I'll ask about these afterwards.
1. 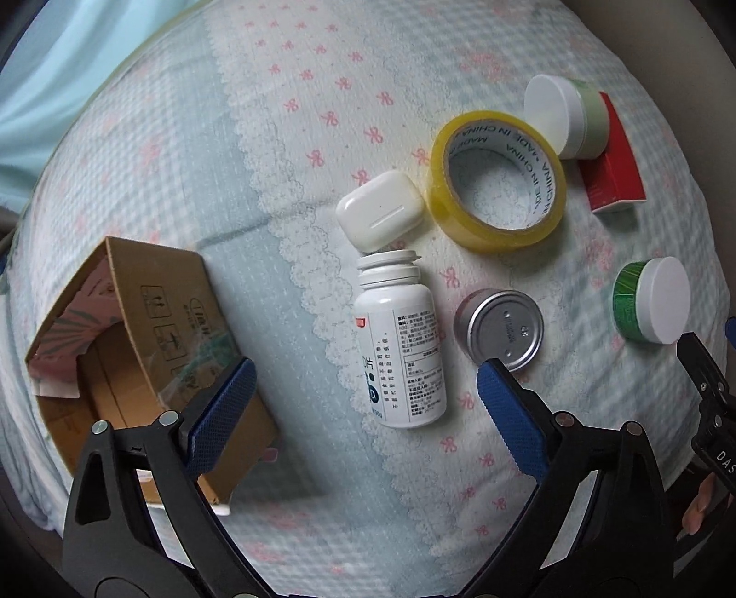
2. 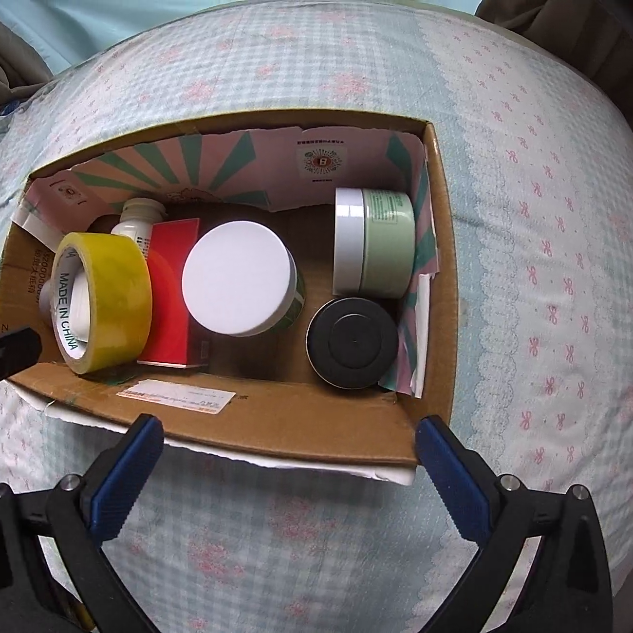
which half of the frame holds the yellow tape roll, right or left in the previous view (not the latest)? right
